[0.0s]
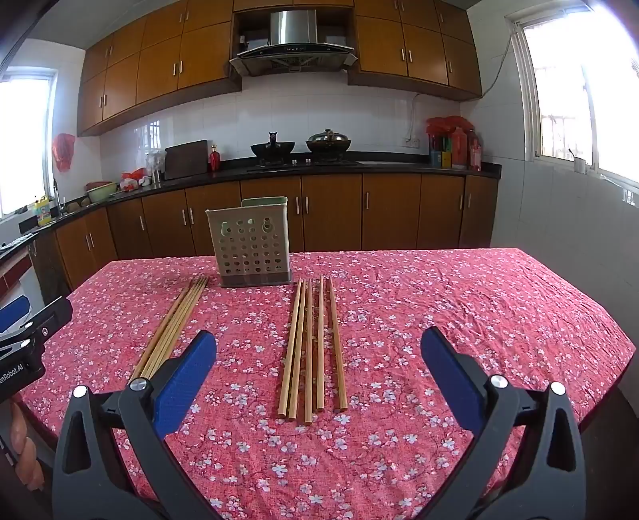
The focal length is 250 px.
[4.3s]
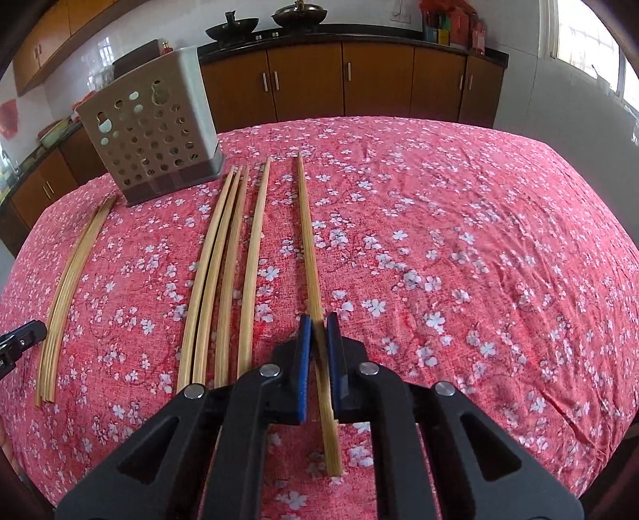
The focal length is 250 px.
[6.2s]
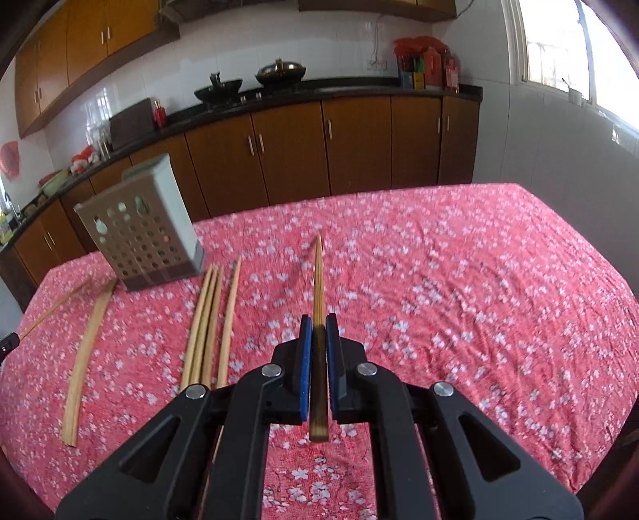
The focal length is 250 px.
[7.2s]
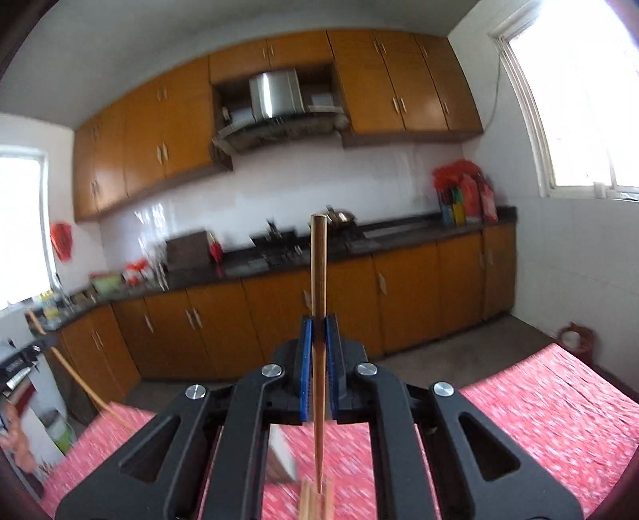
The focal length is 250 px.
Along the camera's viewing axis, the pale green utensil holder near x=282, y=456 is 26.2 centimetres out.
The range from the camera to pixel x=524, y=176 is 119.8 centimetres.
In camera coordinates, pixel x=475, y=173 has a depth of 158.9 centimetres.
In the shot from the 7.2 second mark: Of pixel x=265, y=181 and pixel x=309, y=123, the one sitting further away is pixel x=265, y=181.
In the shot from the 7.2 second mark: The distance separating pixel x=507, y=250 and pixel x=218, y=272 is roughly 202.7 centimetres.
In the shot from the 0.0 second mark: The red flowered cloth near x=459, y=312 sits 33.1 centimetres from the camera.
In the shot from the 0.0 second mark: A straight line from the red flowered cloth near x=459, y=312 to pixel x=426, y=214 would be 143.8 centimetres long.
